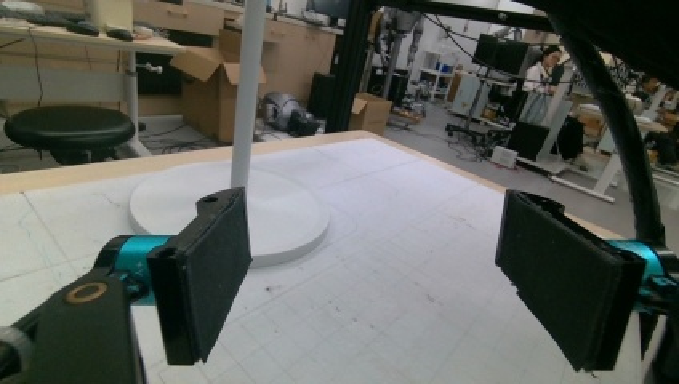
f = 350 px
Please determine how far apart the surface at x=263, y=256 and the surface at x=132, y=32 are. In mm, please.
Around 1604 millimeters, point to point.
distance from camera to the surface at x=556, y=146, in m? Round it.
3.66 meters from the camera.
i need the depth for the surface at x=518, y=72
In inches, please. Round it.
About 138 inches.
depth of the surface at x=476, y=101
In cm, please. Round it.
386 centimeters, roughly.
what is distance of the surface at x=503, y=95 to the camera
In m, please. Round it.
It's 3.77 meters away.
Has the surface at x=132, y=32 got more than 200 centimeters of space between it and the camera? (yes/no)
no
